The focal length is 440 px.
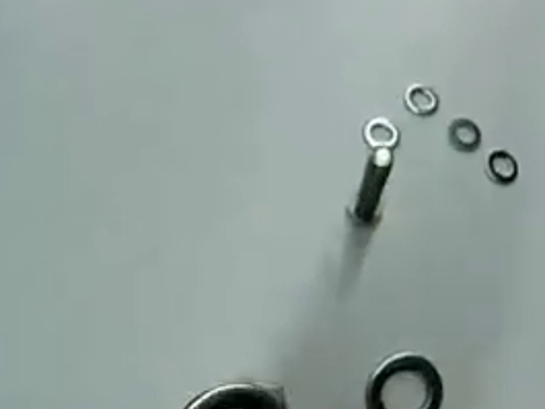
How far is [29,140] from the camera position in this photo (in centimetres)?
24.4

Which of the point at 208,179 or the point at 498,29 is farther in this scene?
the point at 498,29

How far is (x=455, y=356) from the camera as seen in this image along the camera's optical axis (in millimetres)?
182

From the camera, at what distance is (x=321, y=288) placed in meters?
0.20

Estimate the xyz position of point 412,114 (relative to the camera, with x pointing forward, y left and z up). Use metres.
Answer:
(0.227, -0.077, 0.050)

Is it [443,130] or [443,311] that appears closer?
[443,311]

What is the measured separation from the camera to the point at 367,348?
187mm

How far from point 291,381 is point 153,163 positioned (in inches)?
5.24

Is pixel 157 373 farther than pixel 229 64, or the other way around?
pixel 229 64

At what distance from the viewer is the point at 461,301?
7.51 inches

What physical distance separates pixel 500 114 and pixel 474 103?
0.057 feet

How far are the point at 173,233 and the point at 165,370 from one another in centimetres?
6.8

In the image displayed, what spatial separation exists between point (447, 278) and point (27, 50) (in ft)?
1.04

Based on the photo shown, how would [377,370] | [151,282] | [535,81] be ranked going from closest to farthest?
[377,370] → [151,282] → [535,81]

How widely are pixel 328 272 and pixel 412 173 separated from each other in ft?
0.22

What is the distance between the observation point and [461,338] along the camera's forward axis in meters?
0.18

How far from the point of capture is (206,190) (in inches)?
8.67

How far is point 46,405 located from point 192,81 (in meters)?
0.20

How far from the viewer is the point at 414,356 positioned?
0.18 metres

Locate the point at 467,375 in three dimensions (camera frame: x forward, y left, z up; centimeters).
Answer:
(17.8, -9.4, -7.7)

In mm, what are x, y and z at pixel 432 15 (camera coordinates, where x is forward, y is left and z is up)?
(252, -106, 124)

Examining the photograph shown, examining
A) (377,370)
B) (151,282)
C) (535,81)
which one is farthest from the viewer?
(535,81)

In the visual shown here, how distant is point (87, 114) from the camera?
0.806ft
